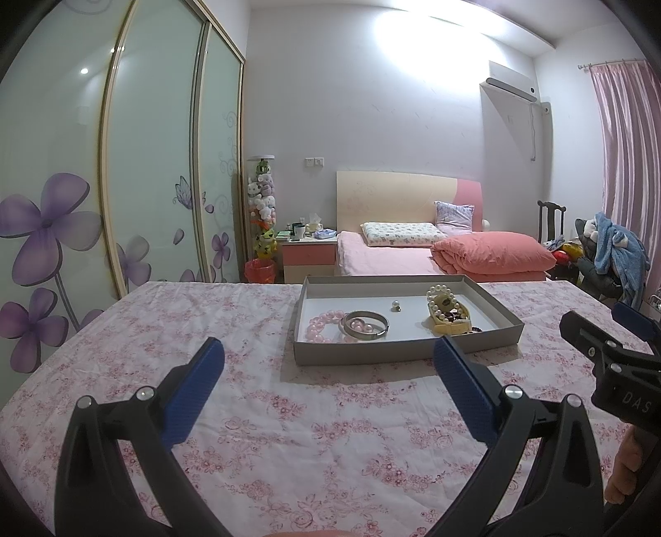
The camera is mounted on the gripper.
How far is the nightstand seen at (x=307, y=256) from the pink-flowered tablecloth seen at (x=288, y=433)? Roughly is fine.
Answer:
About 188 centimetres.
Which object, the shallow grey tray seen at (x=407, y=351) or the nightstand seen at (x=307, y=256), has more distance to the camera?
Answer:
The nightstand.
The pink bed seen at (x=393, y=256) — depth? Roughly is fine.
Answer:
About 166 centimetres.
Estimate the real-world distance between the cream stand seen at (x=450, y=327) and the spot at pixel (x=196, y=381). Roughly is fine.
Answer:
About 33 centimetres.
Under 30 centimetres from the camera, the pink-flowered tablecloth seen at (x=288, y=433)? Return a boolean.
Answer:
True
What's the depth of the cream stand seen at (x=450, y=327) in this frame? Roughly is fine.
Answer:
About 32 centimetres.
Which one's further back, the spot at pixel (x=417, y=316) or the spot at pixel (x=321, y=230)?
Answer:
The spot at pixel (x=321, y=230).
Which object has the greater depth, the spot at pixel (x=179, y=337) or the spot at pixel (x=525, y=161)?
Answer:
The spot at pixel (x=525, y=161).
